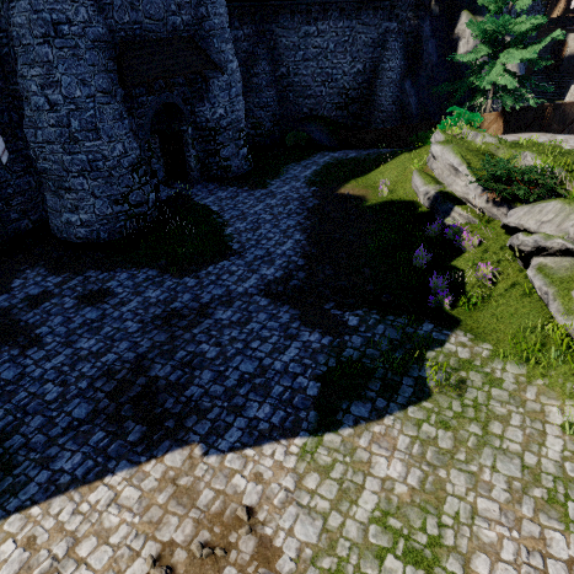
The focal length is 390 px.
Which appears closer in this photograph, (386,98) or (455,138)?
(455,138)

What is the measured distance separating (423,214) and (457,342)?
26.9ft

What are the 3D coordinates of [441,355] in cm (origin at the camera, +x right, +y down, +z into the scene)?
(371, 171, 986)

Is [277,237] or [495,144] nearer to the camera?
[277,237]

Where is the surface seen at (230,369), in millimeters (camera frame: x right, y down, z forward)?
(-1404, 2014, 9332)

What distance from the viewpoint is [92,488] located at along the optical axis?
6.75 metres

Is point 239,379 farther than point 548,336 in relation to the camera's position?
No

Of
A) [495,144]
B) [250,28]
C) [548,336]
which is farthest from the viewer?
[250,28]

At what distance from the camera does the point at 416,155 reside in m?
20.9

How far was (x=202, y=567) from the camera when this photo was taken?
5774 millimetres

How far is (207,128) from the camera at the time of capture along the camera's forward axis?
805 inches

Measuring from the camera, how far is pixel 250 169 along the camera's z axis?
911 inches

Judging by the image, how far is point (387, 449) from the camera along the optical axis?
7.64 meters

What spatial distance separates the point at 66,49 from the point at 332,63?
1836 cm

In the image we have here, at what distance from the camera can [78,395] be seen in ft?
28.9

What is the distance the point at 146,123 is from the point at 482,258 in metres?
14.3

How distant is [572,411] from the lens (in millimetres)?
8411

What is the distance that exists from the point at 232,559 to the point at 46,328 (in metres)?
8.62

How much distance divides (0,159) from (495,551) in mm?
19208

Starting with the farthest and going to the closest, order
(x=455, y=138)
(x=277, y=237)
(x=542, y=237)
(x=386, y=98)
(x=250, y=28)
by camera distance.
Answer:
(x=386, y=98) → (x=250, y=28) → (x=455, y=138) → (x=277, y=237) → (x=542, y=237)

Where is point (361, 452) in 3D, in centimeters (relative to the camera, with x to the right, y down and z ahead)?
(141, 321, 755)

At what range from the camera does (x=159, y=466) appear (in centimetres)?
715

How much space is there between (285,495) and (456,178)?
1366 centimetres
